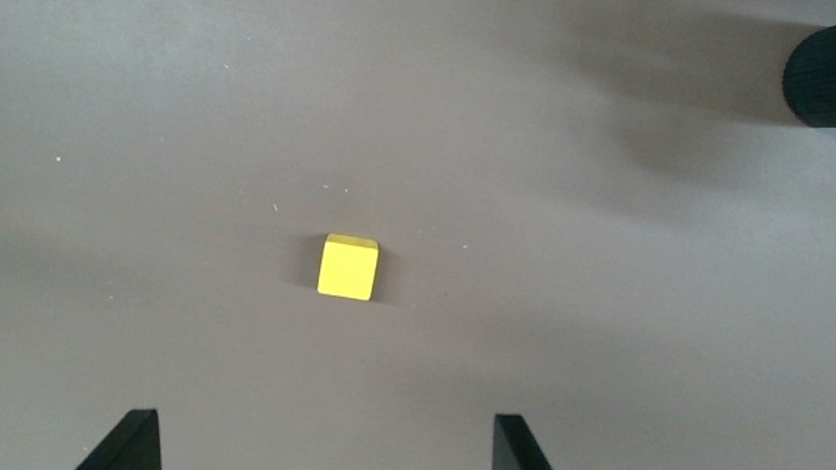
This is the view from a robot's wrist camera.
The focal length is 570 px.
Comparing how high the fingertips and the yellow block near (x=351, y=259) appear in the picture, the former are lower.
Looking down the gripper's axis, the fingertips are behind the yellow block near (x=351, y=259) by 36 cm.
